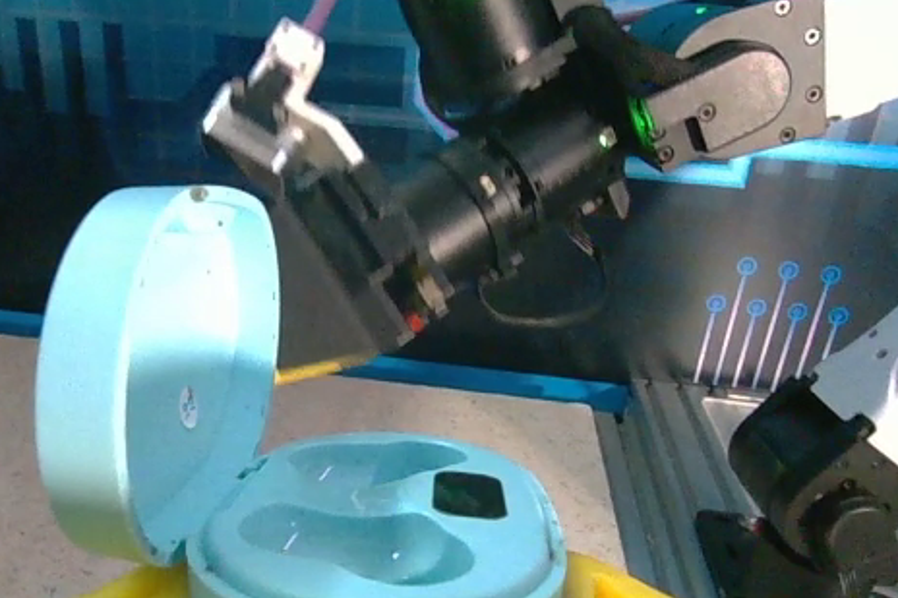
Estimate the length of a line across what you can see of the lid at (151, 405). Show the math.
True span ≈ 3.6 cm
Opposite edges: (133, 561), (177, 188)
Span in pixels = √((177 - 133)² + (561 - 188)²) = 376 px
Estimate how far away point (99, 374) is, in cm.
6.2
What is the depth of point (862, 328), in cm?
69.0
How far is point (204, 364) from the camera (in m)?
0.097
